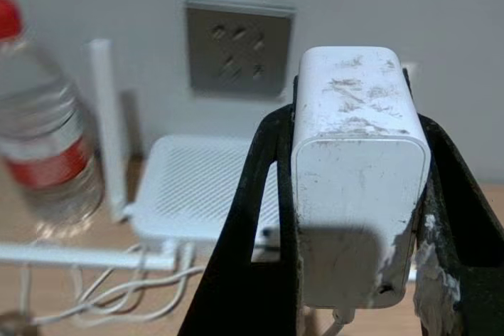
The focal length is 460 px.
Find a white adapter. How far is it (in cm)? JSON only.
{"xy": [356, 167], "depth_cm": 9.6}
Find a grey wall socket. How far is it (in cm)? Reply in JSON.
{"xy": [237, 48], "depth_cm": 40.4}
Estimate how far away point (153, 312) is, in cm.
39.1
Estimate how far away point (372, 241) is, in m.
0.107
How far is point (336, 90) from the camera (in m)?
0.106
